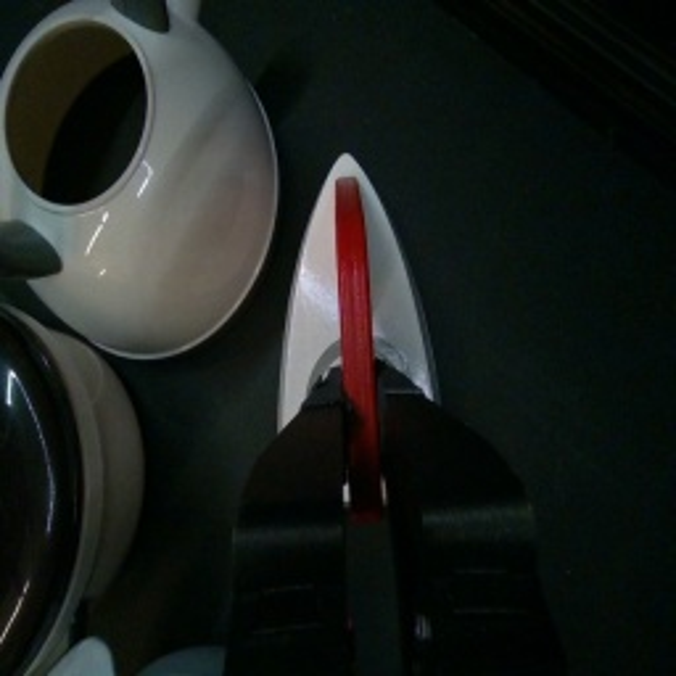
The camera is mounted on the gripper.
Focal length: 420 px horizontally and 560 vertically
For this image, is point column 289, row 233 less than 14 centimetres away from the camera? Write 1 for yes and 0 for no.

0

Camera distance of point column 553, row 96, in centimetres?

The depth is 20.2 centimetres.

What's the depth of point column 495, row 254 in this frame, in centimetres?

It's roughly 19.5 centimetres from the lens.

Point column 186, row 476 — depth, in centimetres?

It's about 19.5 centimetres away.

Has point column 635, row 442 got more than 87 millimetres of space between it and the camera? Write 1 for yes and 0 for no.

1

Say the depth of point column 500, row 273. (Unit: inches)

That's 7.6 inches.

